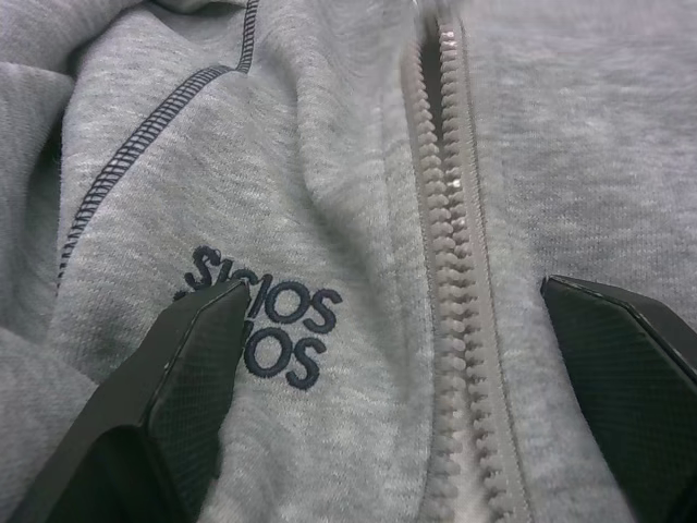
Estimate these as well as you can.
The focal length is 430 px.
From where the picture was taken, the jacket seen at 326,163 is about 11.6cm away.
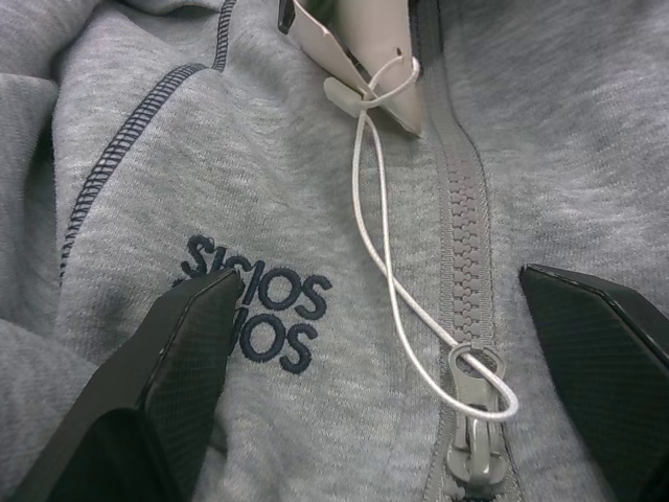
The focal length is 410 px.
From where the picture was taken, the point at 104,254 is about 8.9cm away.
